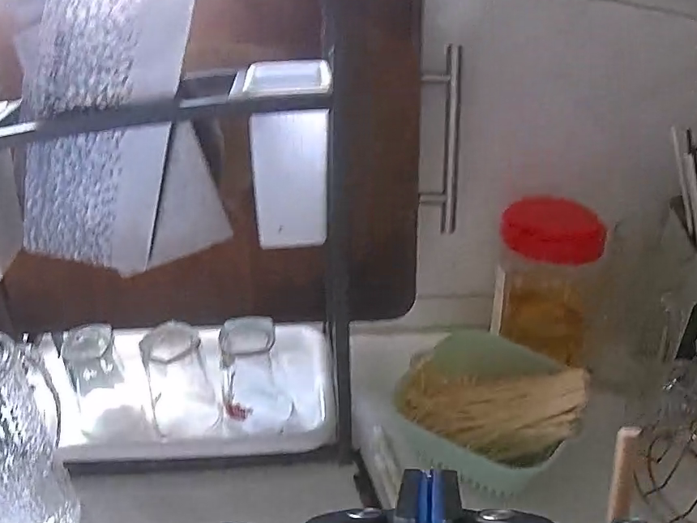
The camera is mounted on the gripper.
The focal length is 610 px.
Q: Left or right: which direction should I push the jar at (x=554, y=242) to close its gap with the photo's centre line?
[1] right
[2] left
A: [2]
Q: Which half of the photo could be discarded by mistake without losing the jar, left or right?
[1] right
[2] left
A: [2]
